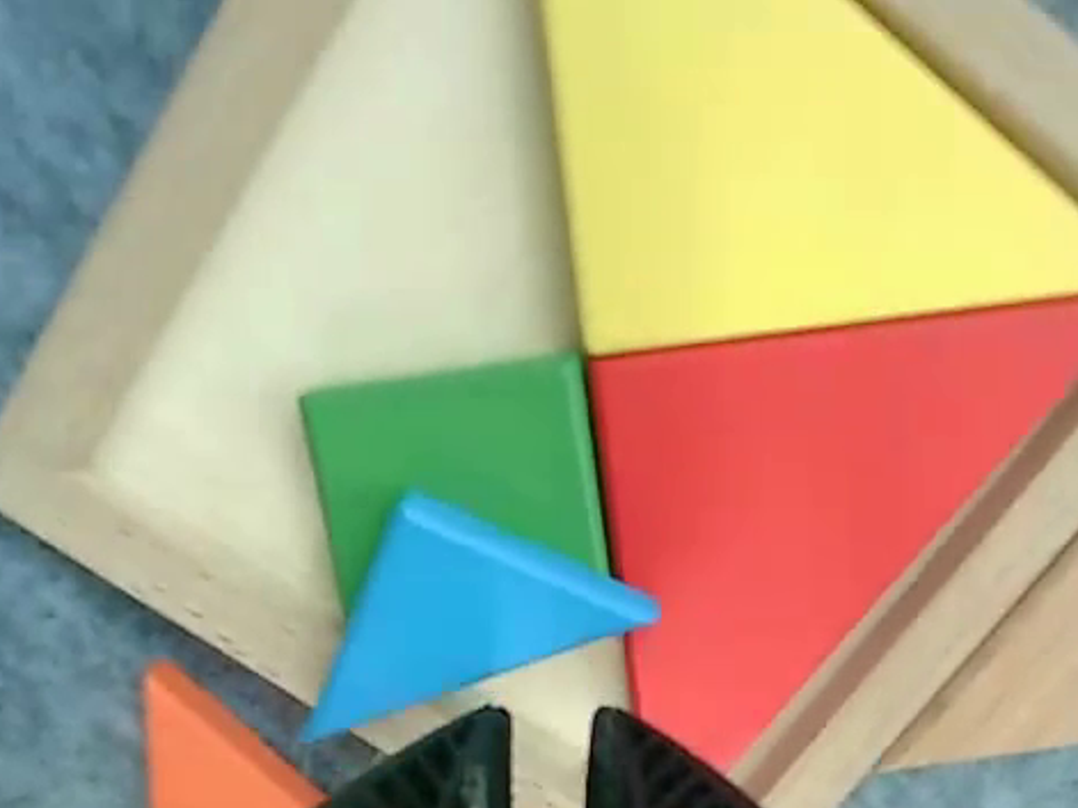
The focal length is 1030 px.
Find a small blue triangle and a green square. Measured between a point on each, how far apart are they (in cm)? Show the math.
Small blue triangle: at (468, 600), depth ≈ 12.6 cm
Green square: at (493, 440), depth ≈ 12.9 cm
Difference in the image plane ≈ 2.0 cm
Depth difference = 12.9 − 12.6 = 0.3 cm
Distance = √(difference in the image plane² + depth difference²) = √(2.0² + 0.3²) = 2.0 cm
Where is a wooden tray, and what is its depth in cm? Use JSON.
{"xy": [339, 207], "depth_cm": 12.8}
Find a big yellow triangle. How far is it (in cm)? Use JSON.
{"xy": [772, 172], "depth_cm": 12.0}
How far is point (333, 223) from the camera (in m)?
0.128
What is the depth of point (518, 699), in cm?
14.5
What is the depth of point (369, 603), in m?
0.127
